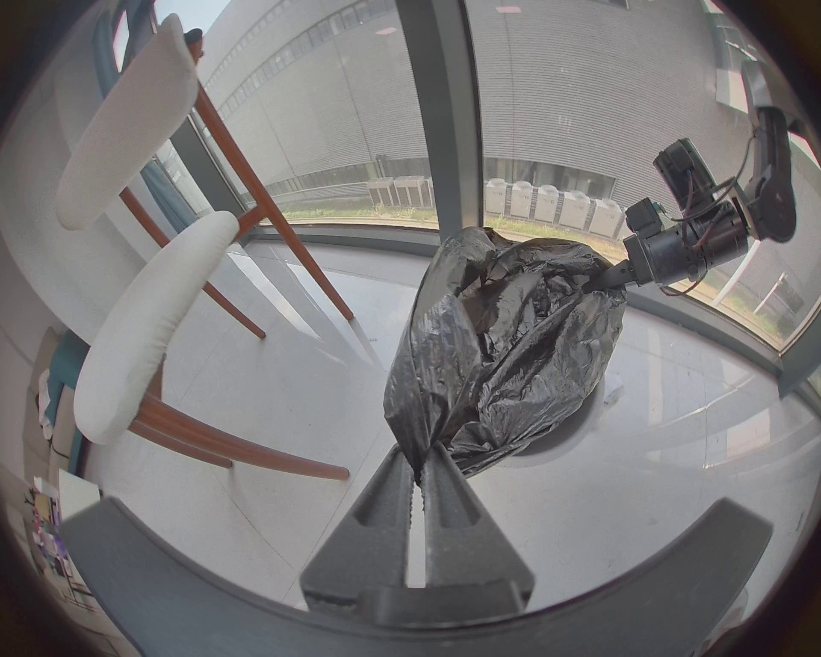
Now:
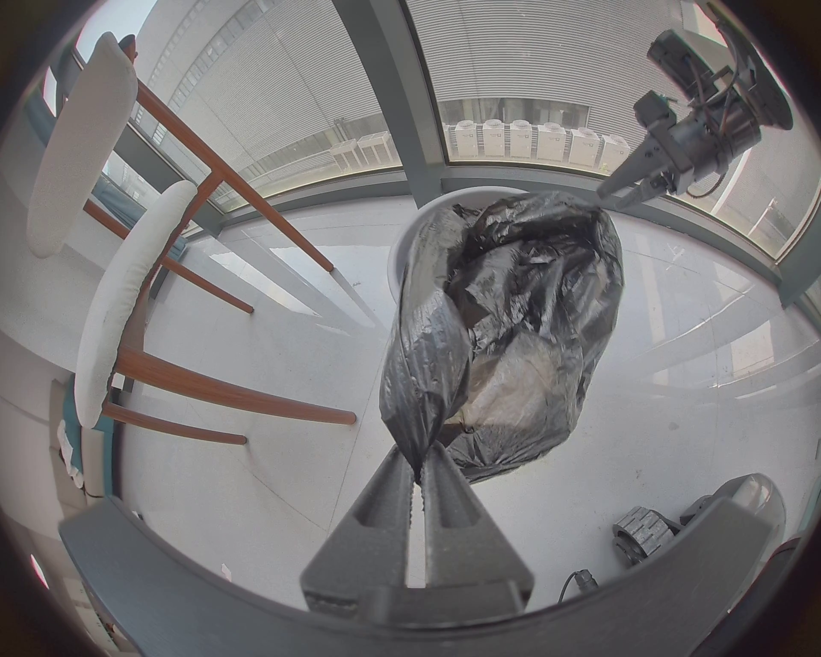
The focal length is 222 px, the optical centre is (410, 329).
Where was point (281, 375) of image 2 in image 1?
[280, 411]
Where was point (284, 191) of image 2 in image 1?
[316, 222]
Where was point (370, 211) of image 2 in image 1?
[398, 266]
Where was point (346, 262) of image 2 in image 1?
[366, 314]
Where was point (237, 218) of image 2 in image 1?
[267, 235]
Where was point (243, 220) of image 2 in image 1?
[273, 239]
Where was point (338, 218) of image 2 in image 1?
[365, 265]
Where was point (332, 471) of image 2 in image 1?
[315, 519]
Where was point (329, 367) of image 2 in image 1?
[331, 417]
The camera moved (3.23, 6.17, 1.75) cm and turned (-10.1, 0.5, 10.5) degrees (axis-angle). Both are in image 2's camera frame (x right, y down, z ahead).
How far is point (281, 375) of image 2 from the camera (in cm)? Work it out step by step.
Match in image 1: (280, 411)
Lens distortion: too large to triangulate
Depth: about 53.7 cm
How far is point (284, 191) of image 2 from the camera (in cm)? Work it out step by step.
Match in image 1: (316, 222)
Lens distortion: too large to triangulate
Depth: about 86.2 cm
